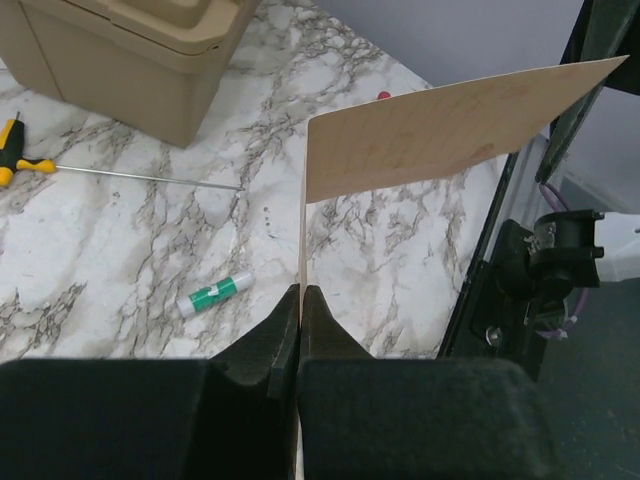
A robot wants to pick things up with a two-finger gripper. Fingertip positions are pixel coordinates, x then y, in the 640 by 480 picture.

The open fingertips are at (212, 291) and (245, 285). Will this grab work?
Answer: No

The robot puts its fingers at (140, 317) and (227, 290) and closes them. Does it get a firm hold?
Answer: No

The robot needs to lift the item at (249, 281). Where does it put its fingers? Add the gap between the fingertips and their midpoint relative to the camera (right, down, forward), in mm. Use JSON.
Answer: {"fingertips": [[207, 277], [225, 310]], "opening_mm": 41, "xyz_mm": [-115, 53, 422]}

